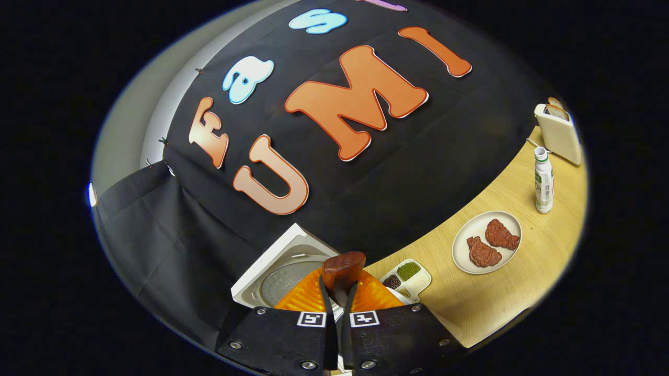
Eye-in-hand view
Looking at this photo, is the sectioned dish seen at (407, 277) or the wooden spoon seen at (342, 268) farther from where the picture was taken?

The sectioned dish.

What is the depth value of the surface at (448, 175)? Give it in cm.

Approximately 49.1cm.

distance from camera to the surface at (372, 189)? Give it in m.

Approximately 0.566m.

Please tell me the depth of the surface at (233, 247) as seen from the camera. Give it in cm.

Approximately 70.9cm.

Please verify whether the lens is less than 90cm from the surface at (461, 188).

Yes.

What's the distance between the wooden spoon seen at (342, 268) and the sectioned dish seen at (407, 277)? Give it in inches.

Approximately 18.2in.

